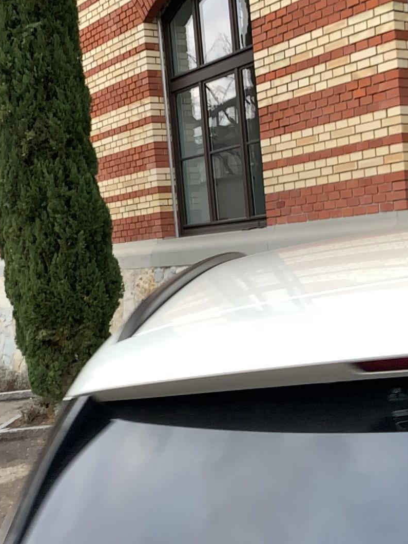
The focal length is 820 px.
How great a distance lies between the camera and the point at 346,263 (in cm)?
123

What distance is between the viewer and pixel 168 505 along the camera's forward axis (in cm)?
83

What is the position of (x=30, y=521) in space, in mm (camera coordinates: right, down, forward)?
(-195, 280, 911)

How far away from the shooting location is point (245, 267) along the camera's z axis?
1440 mm

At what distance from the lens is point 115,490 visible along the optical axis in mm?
873

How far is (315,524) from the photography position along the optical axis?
0.75 m

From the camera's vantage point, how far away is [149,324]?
1150 millimetres

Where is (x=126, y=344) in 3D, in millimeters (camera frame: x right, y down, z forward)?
(-99, 92, 1040)

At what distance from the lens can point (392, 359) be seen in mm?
784

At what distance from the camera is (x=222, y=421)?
0.88 meters

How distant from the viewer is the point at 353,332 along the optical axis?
85 cm
